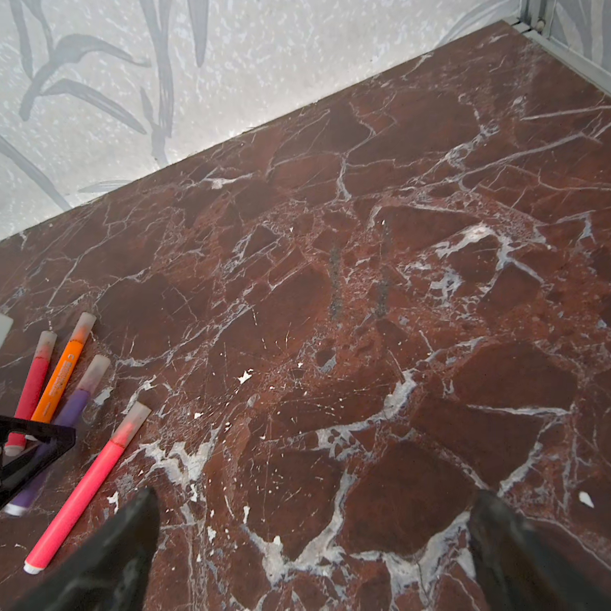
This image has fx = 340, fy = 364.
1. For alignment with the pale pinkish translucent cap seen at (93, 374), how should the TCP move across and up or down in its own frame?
left: 0.218 m, down: 0.128 m
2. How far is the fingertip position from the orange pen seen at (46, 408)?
0.365 m
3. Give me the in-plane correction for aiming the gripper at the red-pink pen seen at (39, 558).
left: 0.204 m, down: 0.190 m
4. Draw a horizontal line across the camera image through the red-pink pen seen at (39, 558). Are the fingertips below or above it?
above
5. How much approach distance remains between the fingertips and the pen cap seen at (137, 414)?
0.173 m
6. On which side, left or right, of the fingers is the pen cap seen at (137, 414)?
left
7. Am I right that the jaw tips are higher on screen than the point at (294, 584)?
yes
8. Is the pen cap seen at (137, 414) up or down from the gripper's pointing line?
down
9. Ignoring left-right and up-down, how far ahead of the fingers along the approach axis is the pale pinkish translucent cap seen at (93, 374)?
0.228 m
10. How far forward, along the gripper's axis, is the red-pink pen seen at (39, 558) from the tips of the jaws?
0.094 m
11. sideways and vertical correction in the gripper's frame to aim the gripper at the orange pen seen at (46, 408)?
left: 0.261 m, down: 0.151 m
